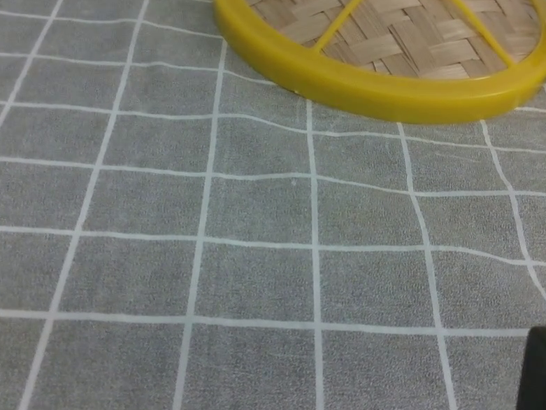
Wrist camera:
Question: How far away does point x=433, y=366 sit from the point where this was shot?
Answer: about 23.0 cm

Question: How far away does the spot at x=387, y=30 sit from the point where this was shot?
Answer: about 34.9 cm

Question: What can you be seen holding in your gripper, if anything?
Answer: Nothing that can be seen

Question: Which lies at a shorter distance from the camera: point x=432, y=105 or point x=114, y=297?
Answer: point x=114, y=297

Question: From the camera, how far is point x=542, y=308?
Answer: about 25.4 cm

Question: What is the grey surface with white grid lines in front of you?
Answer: A checked tablecloth

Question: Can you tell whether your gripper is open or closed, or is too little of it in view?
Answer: Can't tell; too little is visible

